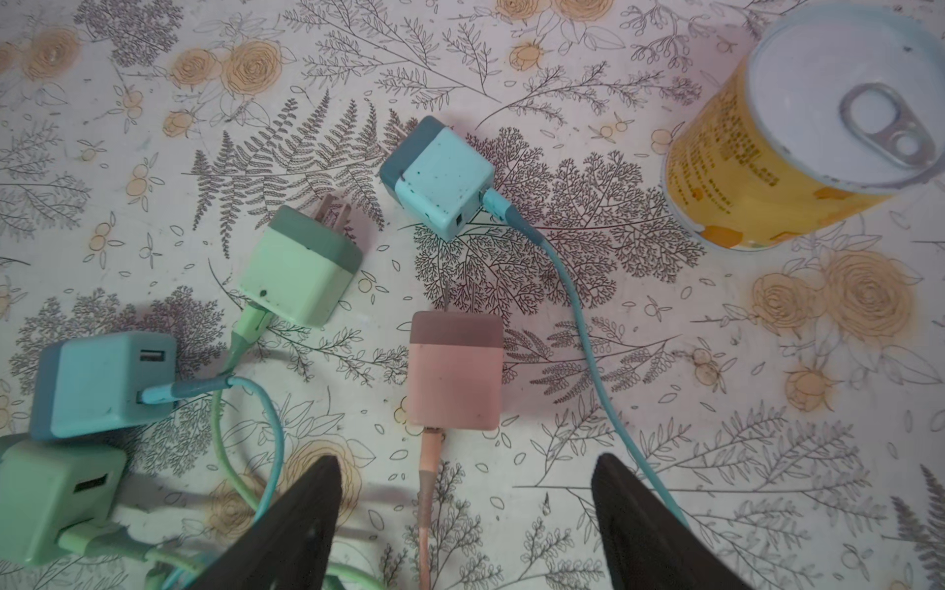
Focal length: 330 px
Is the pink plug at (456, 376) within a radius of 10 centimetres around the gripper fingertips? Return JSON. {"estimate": true}
